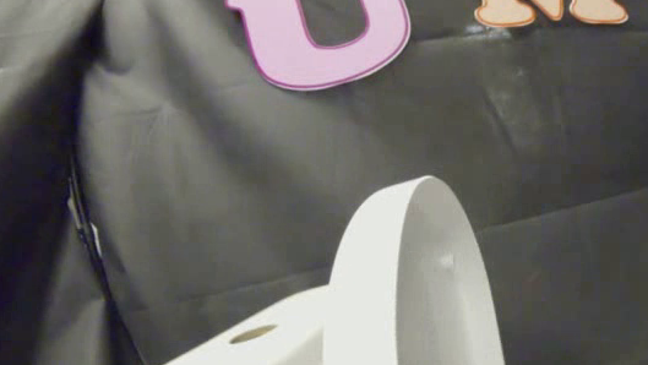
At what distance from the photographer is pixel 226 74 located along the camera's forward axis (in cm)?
66.1

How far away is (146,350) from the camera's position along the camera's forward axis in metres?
0.606

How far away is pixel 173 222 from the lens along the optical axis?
638 millimetres

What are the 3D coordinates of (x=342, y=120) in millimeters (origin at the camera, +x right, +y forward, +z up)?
(25, 629, 112)

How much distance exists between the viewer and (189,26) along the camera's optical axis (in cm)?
68.0

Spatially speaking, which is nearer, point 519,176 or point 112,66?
point 519,176

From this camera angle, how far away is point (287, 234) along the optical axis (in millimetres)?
625

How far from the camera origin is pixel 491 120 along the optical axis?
594 mm

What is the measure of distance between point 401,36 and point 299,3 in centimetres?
19.3

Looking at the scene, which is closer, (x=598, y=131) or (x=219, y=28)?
(x=598, y=131)

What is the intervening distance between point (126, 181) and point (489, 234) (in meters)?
0.617

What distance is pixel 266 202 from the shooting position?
0.633 metres

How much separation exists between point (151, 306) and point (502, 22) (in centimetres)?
79.3

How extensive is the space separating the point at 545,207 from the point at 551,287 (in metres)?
0.157

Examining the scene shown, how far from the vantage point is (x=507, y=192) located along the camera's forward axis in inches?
23.21

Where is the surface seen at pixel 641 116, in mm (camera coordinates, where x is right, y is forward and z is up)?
(548, 556, 176)
